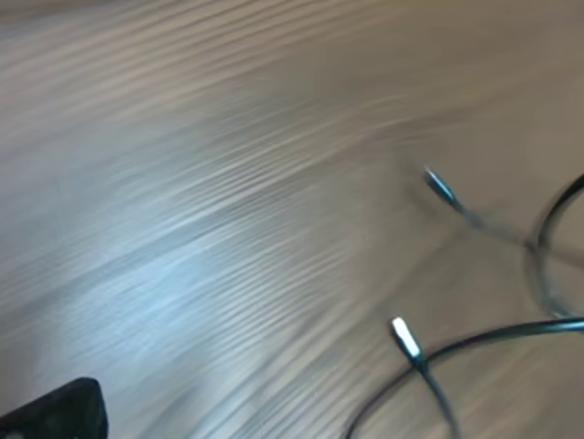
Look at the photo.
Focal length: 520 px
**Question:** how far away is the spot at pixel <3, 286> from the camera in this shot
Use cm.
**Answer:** Looks like 31.0 cm.

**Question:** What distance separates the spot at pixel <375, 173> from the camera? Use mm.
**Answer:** Looks like 411 mm.

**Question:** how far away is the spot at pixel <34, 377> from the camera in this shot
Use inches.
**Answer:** Close to 12.0 in.

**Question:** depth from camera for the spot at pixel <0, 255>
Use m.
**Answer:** I'd say 0.314 m.

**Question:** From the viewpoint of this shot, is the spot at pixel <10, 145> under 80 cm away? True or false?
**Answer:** true

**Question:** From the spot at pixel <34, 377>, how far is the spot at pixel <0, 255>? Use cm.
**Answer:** About 7.1 cm.

